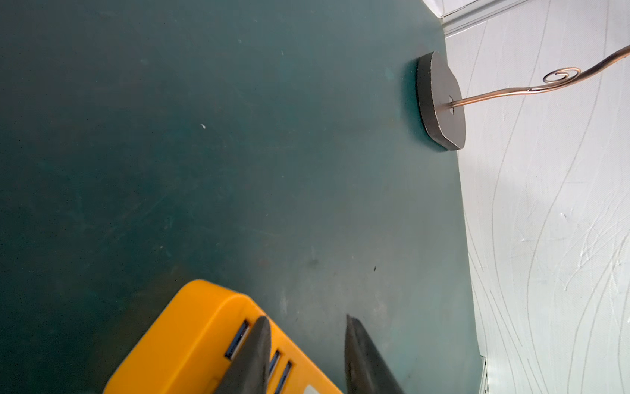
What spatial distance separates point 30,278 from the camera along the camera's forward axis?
0.222 ft

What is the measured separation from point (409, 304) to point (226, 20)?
28.4cm

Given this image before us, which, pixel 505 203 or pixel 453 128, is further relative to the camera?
pixel 505 203

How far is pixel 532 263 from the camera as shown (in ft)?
1.763

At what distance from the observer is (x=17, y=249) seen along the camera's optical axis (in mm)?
66

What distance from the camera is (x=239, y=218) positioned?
0.119m

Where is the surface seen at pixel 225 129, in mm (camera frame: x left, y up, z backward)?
(42, 29, -114)

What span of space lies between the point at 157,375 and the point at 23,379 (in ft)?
0.116

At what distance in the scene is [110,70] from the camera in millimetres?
82

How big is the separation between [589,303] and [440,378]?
38.2 centimetres

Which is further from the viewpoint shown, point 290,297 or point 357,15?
point 357,15

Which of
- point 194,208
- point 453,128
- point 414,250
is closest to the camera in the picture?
point 194,208

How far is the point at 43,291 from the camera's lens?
0.070 metres

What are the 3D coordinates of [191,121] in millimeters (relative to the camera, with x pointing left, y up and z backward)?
(52, 30, -103)

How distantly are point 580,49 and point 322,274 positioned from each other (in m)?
0.595

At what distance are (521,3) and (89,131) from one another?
667mm

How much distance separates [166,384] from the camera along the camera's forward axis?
6.6cm

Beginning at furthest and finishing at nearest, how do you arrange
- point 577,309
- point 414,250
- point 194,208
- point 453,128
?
1. point 577,309
2. point 453,128
3. point 414,250
4. point 194,208

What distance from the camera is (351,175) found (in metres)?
0.196

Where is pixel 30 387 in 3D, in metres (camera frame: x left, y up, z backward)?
(0.078, -0.049, -0.067)

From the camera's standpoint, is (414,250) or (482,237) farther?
(482,237)

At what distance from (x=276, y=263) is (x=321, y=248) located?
0.039 m

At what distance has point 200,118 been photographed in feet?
0.346
